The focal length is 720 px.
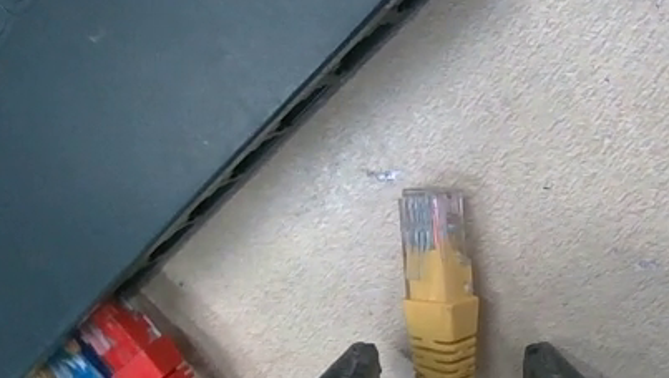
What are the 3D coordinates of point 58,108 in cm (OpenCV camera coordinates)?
(-5.0, -1.4, 14.6)

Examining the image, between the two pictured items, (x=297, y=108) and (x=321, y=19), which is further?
(x=297, y=108)

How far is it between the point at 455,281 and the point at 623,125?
43mm

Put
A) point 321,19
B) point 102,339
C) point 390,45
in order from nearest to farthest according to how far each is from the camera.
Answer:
point 321,19, point 390,45, point 102,339

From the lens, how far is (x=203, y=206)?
15.6 centimetres

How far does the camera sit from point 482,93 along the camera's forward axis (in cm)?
13.7

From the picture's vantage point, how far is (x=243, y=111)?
0.427 ft

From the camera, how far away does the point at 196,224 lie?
0.545 ft

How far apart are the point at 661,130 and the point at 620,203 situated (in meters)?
0.015

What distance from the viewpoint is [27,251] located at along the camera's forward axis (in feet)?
0.521

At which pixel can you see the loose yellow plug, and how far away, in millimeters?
[437, 281], 137 millimeters

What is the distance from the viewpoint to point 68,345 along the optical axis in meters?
0.173

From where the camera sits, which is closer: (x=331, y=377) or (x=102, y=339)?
(x=331, y=377)

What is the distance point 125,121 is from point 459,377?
79 mm

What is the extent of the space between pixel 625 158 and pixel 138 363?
0.372ft

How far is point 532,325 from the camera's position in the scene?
143 millimetres

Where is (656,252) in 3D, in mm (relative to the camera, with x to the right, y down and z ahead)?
(61, 12, 129)

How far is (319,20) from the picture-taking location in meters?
0.120
